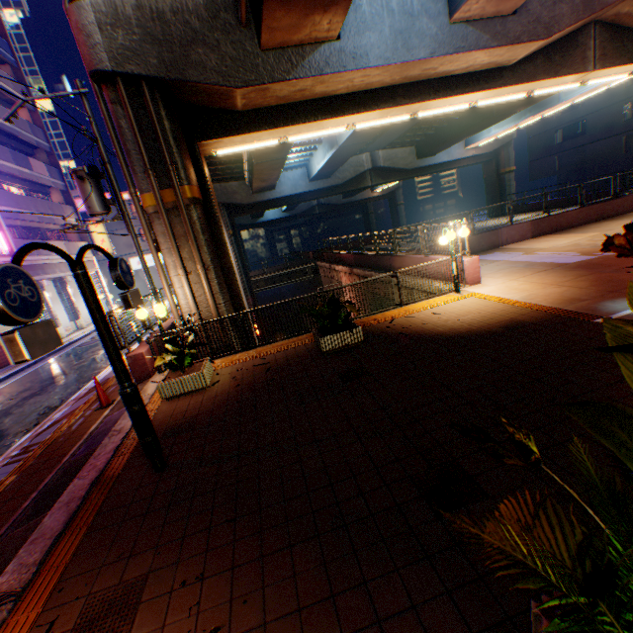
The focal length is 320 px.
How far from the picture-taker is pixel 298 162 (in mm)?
27734

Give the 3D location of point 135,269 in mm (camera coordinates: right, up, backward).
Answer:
(-22507, 5826, -39250)

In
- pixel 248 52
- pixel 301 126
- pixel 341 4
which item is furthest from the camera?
pixel 301 126

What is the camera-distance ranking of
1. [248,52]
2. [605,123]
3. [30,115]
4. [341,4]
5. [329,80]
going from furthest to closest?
1. [605,123]
2. [30,115]
3. [329,80]
4. [248,52]
5. [341,4]

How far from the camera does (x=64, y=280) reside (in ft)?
79.4

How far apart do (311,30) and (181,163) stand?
4.70 m

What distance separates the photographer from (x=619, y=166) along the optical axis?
33.2 meters

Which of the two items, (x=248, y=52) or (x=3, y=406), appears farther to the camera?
(x=3, y=406)

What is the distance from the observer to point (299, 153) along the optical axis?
79.6 ft

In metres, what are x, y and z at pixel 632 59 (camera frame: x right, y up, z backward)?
(11.80, 9.59, -11.82)

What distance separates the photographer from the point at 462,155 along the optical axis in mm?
32469

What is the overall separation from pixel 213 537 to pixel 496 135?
3651cm

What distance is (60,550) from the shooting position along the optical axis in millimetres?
3705

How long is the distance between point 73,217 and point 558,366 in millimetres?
34909

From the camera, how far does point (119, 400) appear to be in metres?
8.49

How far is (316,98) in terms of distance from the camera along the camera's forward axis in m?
9.83

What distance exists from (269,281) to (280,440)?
32.0 meters

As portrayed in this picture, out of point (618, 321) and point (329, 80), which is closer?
point (618, 321)

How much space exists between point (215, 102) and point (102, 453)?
9174 mm

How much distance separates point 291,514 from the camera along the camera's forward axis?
11.4 ft

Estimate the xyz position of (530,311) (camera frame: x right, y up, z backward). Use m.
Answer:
(5.06, 0.13, -7.48)

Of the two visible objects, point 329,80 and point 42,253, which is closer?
point 329,80

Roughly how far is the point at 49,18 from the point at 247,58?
7768 cm
